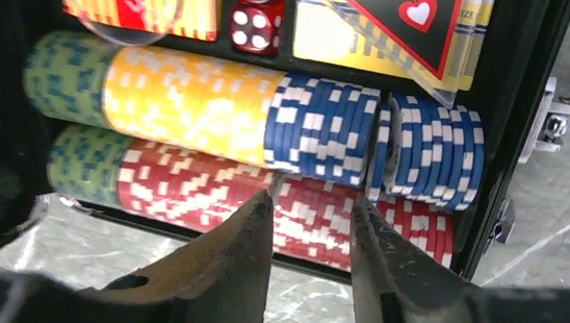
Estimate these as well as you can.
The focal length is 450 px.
Report the depth value at the spot at pixel 482,50. I need it in centimeters. Number only.
=> 14.7
Give the 3D distance separating the spot at pixel 255,173 and the spot at pixel 145,243. I need it in centimeters. Number only.
=> 13.8
How far is it from the spot at pixel 482,50 over to the spot at pixel 500,40, in centimeters? Number only.
=> 0.8
